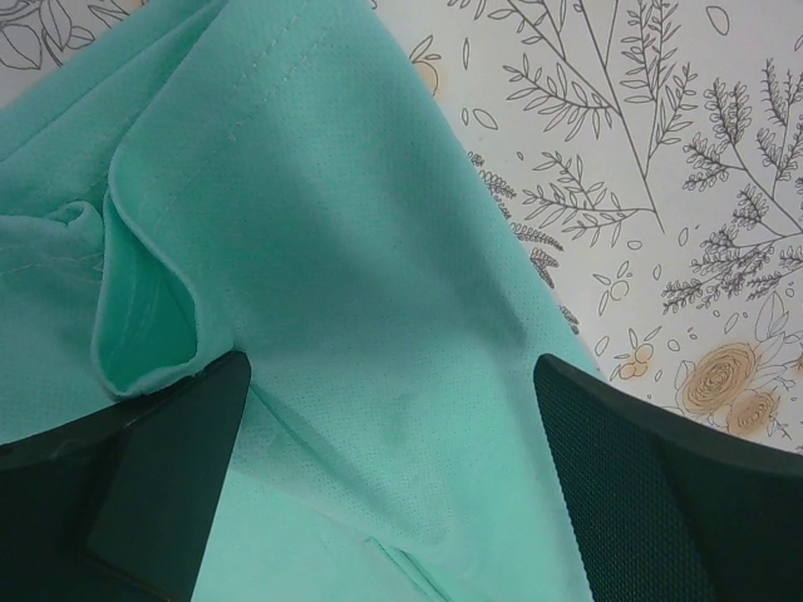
**Would the floral-printed table cover located at column 629, row 131 come within reach after the fingertips travel 20 cm straight toward it? Write 1 for yes and 0 for no.**
1

**For the teal cloth located at column 241, row 176 to end up at the floral-printed table cover located at column 629, row 131, does it shift right or left?**
right

